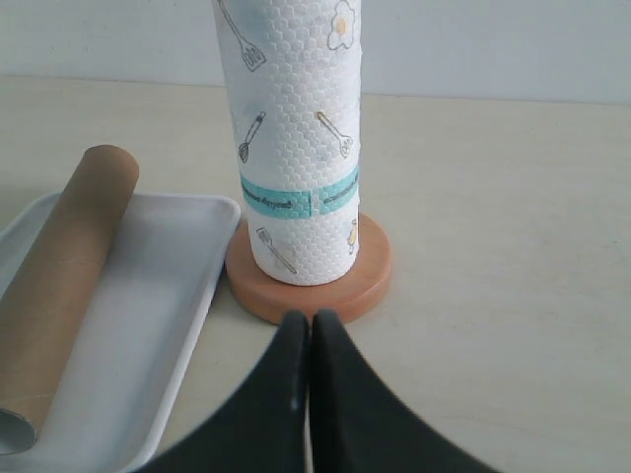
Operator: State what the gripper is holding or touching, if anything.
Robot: The gripper does not appear to be holding or touching anything.
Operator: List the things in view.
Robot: In view are a printed paper towel roll on a round brown base, a brown cardboard tube in a light grey tray, a pale tabletop, a plain wall and the dark gripper.
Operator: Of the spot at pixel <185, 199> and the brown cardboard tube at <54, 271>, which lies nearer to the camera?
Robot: the brown cardboard tube at <54, 271>
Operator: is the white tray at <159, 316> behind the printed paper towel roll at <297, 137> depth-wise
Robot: yes
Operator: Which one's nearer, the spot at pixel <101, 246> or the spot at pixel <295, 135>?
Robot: the spot at pixel <295, 135>
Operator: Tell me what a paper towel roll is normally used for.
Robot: It is normally used for wiping up spills, drying hands and cleaning surfaces.
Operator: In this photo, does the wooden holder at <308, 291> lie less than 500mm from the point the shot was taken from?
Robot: yes
